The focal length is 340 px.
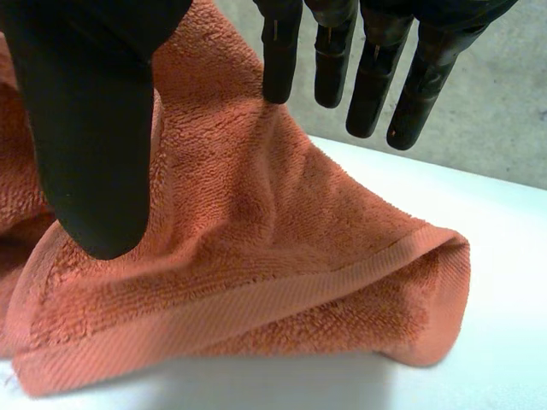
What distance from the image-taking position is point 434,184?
0.46m

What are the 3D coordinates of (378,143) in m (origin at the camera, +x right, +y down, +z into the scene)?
(0.182, -0.099, 0.569)

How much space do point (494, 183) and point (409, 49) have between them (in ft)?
0.78

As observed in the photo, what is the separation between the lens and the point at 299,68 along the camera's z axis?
57.1 cm

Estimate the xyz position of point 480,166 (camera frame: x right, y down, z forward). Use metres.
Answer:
(0.336, -0.058, 0.533)

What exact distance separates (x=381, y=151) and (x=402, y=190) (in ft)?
0.52

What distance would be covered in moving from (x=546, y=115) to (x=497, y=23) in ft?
0.50

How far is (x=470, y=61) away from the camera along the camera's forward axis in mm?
491

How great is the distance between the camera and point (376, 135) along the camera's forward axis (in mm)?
566

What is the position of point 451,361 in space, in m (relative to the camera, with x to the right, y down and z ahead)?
(0.103, 0.091, 0.189)

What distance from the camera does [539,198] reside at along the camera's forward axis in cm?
45.6

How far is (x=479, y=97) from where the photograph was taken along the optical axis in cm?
50.3

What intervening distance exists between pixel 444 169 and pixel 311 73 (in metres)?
0.27

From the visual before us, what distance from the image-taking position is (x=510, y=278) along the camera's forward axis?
10.38 inches

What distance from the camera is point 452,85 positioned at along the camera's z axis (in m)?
0.51

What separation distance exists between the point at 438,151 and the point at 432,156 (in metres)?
0.01

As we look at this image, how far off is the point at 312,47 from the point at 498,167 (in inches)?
13.96

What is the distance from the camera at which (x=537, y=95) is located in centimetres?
48.0
